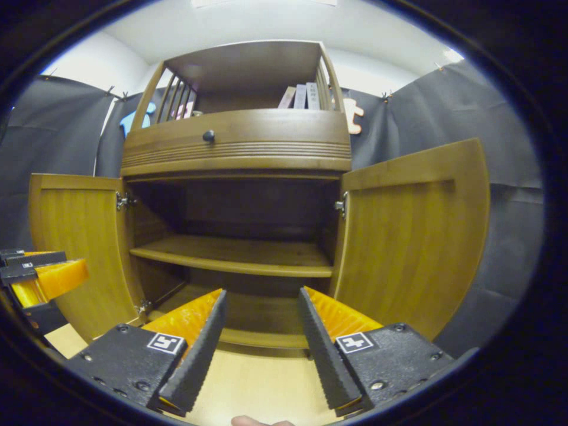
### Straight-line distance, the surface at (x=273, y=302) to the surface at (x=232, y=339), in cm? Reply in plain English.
The vector from the surface at (x=273, y=302) to the surface at (x=232, y=339) has a length of 25.2 cm.

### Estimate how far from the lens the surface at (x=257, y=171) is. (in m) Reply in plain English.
The estimated depth of the surface at (x=257, y=171) from the camera is 0.337 m.

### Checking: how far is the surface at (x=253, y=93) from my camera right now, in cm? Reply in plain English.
The z-distance from the camera to the surface at (x=253, y=93) is 70.0 cm.

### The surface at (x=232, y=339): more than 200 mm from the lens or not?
Yes

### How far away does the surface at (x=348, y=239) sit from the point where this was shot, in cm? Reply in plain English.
The surface at (x=348, y=239) appears at a camera distance of 31.6 cm.

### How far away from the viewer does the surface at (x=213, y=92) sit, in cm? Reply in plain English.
From the viewpoint of this photo, the surface at (x=213, y=92) is 68.4 cm away.

